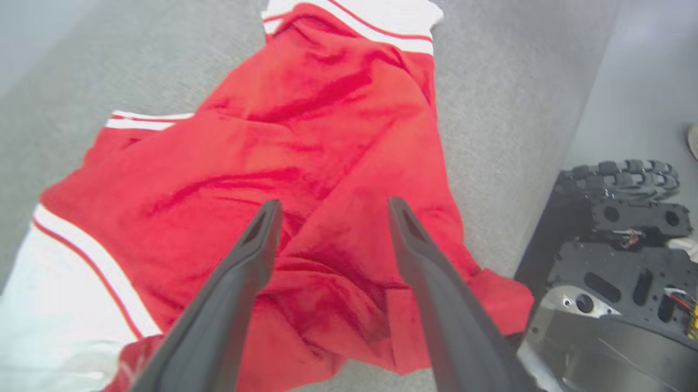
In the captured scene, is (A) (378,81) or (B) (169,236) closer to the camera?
(B) (169,236)

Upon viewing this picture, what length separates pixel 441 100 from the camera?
0.216 metres

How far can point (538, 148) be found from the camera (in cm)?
21.6

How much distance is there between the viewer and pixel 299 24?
0.689ft

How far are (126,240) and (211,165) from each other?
0.238ft

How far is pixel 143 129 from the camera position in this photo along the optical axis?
0.196 meters

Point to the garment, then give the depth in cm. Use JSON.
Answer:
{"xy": [306, 109], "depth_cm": 19.7}

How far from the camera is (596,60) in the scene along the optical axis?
0.804 ft

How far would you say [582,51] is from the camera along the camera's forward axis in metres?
0.246

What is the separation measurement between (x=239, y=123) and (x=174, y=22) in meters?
0.138

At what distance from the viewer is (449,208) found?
0.182m

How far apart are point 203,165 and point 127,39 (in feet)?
0.529

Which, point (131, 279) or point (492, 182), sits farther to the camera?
point (492, 182)

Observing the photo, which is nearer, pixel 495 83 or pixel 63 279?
pixel 63 279

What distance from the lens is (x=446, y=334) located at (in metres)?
0.061

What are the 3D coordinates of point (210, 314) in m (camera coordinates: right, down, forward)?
(-0.032, 0.030, 0.061)

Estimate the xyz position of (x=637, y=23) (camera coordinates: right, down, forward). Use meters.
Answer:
(0.311, -0.177, 0.262)

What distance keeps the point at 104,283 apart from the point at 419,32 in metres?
0.293
